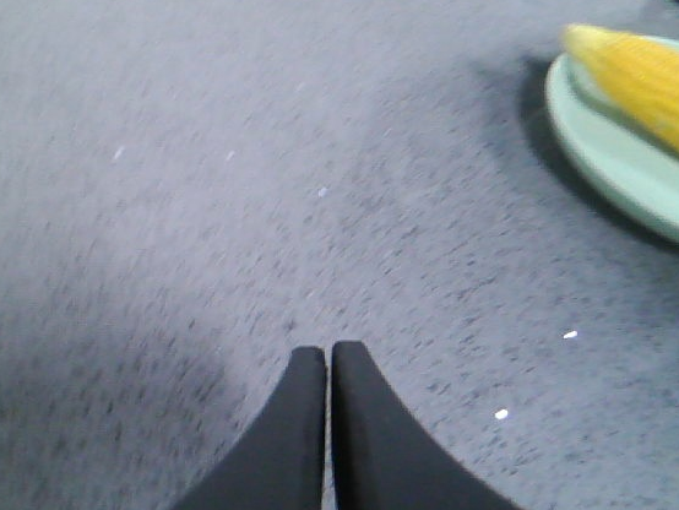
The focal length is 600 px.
The image puts the spot at (104, 155) at a depth of 31.6 cm.
The z-distance from the camera to the spot at (457, 506) is 6.7 cm.
Of the spot at (634, 452) and the spot at (72, 497), the one in front from the camera's view is the spot at (72, 497).
Taking depth into account, the spot at (634, 452) and the spot at (41, 379) are 24.1 cm apart.
Along the camera's viewing axis, the spot at (41, 379) is 23.9 cm out.
The range from the camera to the spot at (55, 402) is 23.4 cm.
